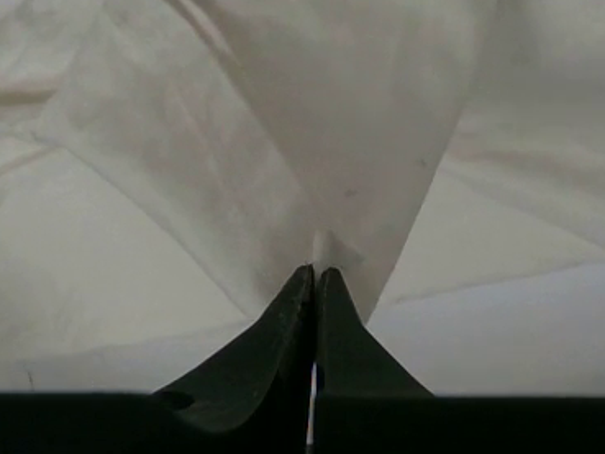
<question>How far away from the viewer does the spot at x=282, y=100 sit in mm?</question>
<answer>280 millimeters</answer>
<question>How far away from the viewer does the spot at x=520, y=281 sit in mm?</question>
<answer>283 millimeters</answer>
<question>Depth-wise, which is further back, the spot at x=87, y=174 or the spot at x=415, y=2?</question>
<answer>The spot at x=87, y=174</answer>
